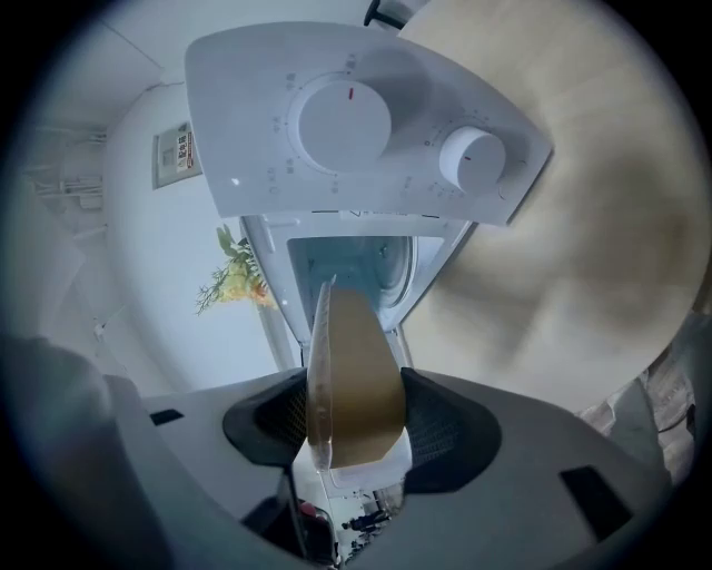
Question: Depth reading at the dial panel at (x=367, y=135)? Round it. Say it as you would aloud.
Answer: six centimetres

Question: Need depth of the container at (x=354, y=373) from the camera. Round it. Say it as you would aloud.
Answer: eight centimetres

Question: What is the depth value of point (x=254, y=247)? Round it. Say it as you would aloud.
Answer: thirteen centimetres

Question: which is deeper point (x=468, y=335) or point (x=355, y=195)
Answer: point (x=468, y=335)

Question: What's the distance to point (x=385, y=284) from the camera position? Round it. Say it as you would aloud.
Answer: thirty-nine centimetres

Question: Point (x=453, y=242) vs point (x=283, y=354): is the first one farther from the camera?
Answer: no

Question: Tell me how far into the scene point (x=245, y=336) sits, measured from the camera. Round it. Say it as you would aloud.
Answer: one hundred thirty-seven centimetres

